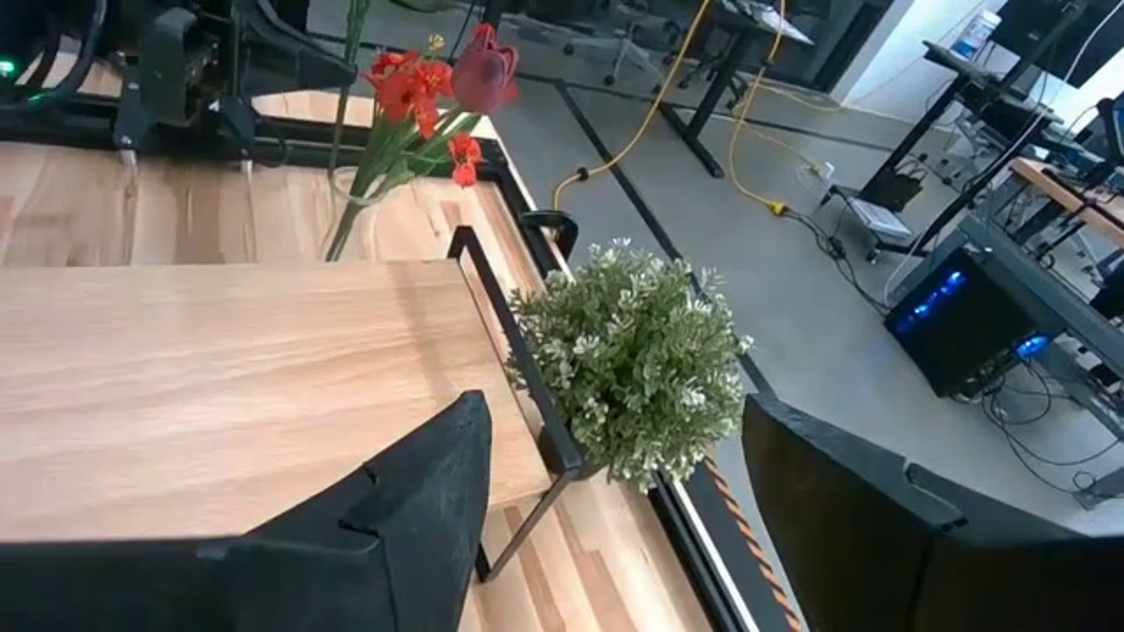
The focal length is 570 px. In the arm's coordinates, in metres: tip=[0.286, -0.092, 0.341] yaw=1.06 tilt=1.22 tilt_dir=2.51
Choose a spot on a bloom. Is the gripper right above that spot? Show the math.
Bloom: at (485, 64)
Spot straight below the gripper: below the picture
Gap right in the picture ≈ -0.053 m
Gap up in the picture ≈ 0.285 m
Picture right, in the arm's axes = (cos(yaw), sin(yaw)) = (cos(1.06), sin(1.06)) = (0.489, 0.872)
Picture up, in the arm's axes = (-sin(yaw), cos(yaw)) = (-0.872, 0.489)
Move = gap right × picture right + gap up × picture up = -0.053 × (0.489, 0.872) + 0.285 × (-0.872, 0.489) = (-0.274, 0.093) m
Target = tip + move = (0.286, -0.092) + (-0.274, 0.093) = (0.012, 0.001) m
Distance to move = √((-0.274)² + 0.093²) = 0.289 m
Lined up (within 0.02 m)? 0.289 ≥ 0.02, so no
